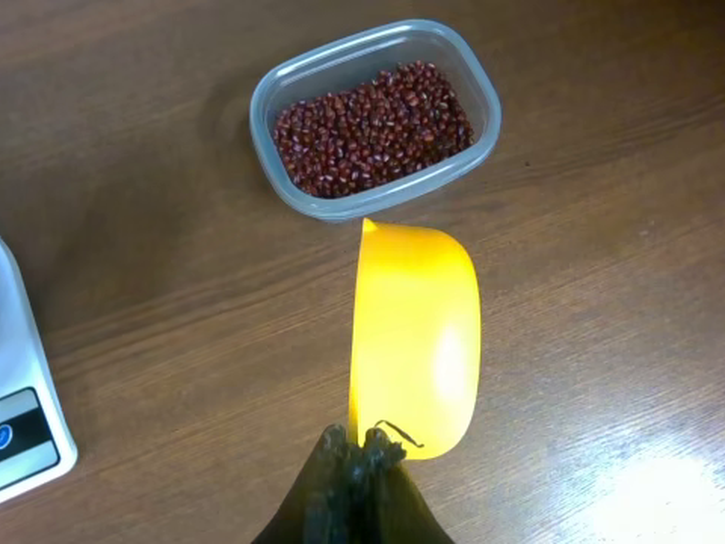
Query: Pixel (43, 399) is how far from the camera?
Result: 12.7 inches.
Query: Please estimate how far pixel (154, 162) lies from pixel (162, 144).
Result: 0.7 inches.
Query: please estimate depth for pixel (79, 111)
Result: 15.8 inches.
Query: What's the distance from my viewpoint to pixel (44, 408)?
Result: 12.7 inches.
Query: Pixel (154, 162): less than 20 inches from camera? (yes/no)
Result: Yes.
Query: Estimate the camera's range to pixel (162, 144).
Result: 15.5 inches.
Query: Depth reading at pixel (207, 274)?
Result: 14.5 inches.
